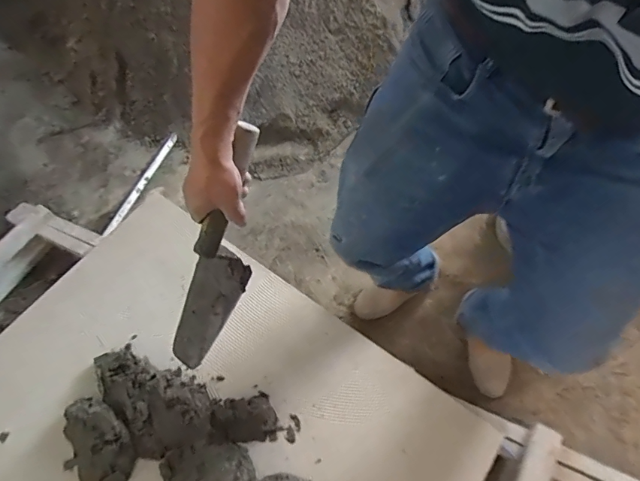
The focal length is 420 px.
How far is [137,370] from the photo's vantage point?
0.822m

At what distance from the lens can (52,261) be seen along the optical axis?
3.557 ft

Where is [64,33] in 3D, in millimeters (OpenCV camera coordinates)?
(-849, -689, 1405)

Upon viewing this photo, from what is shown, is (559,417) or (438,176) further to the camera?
(559,417)

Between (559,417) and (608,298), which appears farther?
(559,417)

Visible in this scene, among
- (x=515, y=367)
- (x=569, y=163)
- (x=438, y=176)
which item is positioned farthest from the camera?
(x=515, y=367)

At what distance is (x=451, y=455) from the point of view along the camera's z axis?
82.3 centimetres

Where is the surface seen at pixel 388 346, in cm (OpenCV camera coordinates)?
(16.6, 25.7, 101.9)

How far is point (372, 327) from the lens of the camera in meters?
1.040

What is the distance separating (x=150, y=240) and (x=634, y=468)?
47.41 inches

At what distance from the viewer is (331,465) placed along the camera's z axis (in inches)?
31.78

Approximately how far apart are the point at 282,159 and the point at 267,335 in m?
0.571

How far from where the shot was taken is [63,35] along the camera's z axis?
1.407 meters

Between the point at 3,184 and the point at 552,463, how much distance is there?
1555mm

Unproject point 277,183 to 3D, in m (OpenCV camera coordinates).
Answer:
(-0.126, -0.168, 1.251)

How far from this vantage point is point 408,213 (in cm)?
60.2

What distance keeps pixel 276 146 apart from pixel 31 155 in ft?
2.423

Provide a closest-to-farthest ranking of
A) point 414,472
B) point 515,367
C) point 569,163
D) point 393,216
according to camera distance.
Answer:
point 569,163 → point 393,216 → point 414,472 → point 515,367

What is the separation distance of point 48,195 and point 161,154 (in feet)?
1.085

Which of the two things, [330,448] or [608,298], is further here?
[330,448]

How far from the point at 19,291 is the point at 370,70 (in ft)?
3.811

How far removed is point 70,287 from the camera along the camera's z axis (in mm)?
945

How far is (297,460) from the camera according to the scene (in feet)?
2.638
